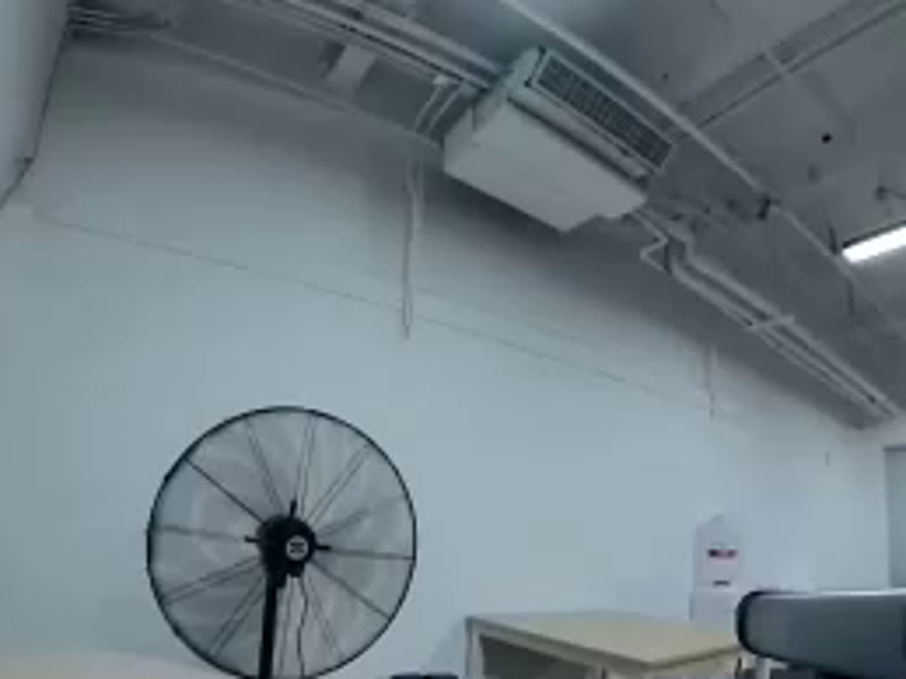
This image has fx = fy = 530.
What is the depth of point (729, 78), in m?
2.395
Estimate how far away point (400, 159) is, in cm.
266.1
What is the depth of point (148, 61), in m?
2.048
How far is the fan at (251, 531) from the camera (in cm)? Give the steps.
Physical span ≈ 77.8 cm
Endpoints: (161, 486), (399, 605)
Span in pixels = sqrt((399 - 161)^2 + (605 - 486)^2) = 266 px
Depth = focal length * physical span / span in pixels = 530 * 77.8 / 266 = 155.0 cm
